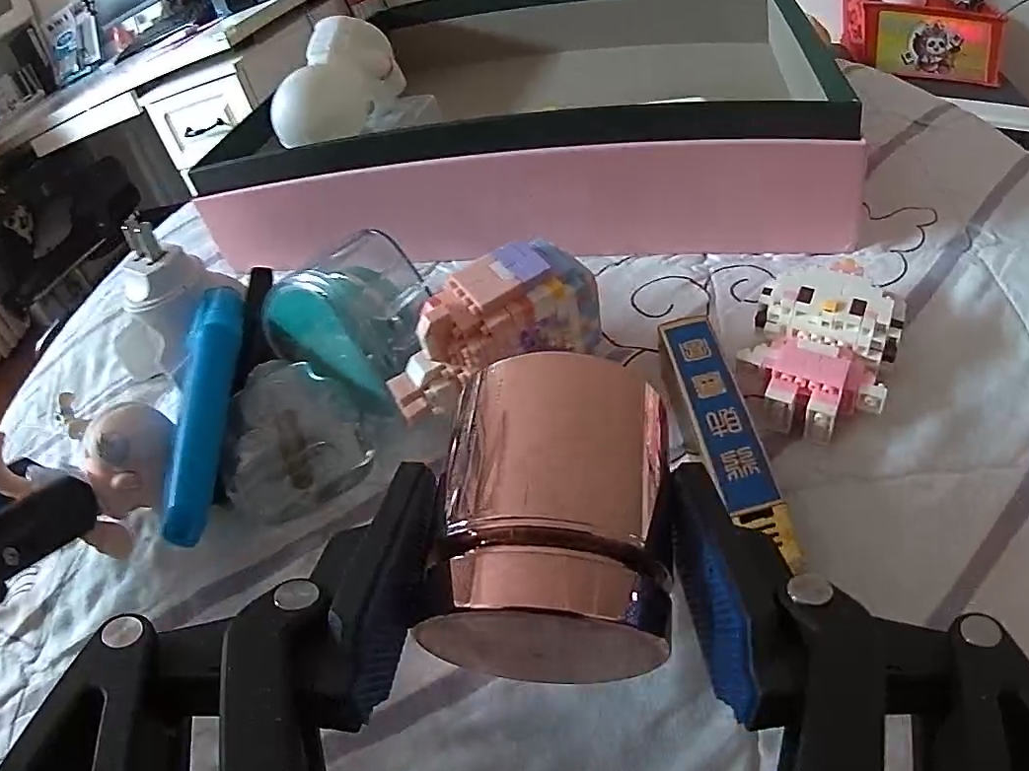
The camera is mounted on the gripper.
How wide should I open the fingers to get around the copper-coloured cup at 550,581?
About 3.9 centimeters
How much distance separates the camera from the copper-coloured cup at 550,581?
About 8.8 centimeters
